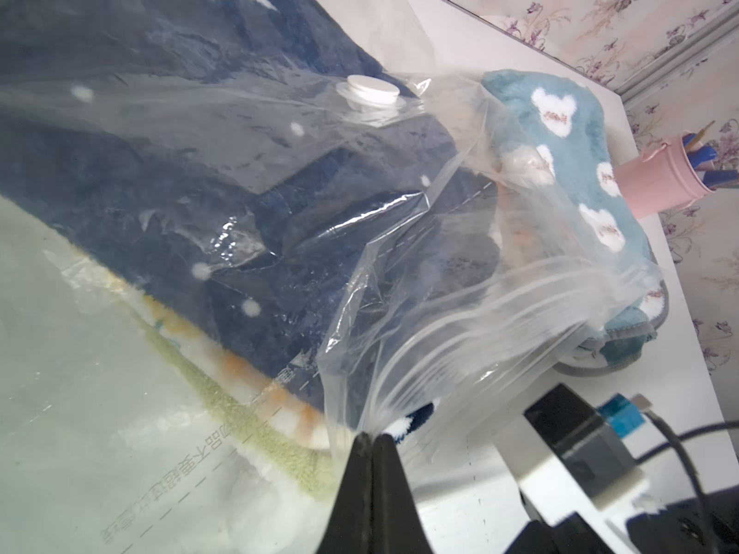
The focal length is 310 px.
**Camera distance of point (369, 154) in centimetres?**
21.0cm.

**Tell me the distance between the camera and point (182, 360). [centimetres]**
21.4cm.

**What is the direct line distance between point (300, 437) and point (305, 462) in centimetres?**
2.6cm.

